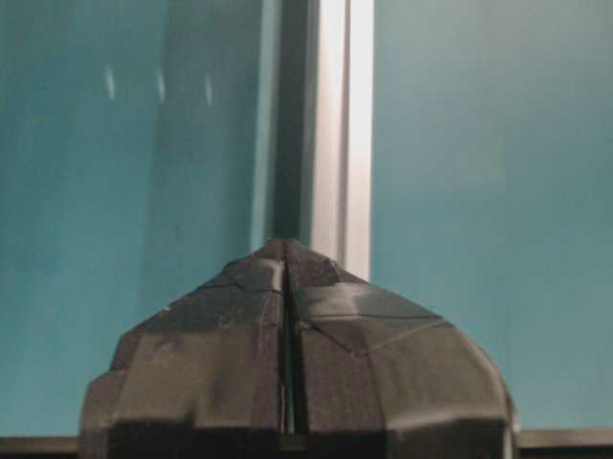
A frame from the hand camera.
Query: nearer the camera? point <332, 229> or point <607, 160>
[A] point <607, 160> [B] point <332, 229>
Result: [B]
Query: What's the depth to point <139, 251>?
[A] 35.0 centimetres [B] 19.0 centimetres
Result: [A]
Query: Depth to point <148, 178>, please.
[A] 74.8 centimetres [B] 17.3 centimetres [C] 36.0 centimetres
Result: [C]
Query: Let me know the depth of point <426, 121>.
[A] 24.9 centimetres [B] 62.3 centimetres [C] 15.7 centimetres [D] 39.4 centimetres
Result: [D]
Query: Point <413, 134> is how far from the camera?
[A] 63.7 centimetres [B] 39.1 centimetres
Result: [B]
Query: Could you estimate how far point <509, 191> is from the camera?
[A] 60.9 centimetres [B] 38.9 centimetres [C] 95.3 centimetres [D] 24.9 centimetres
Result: [B]
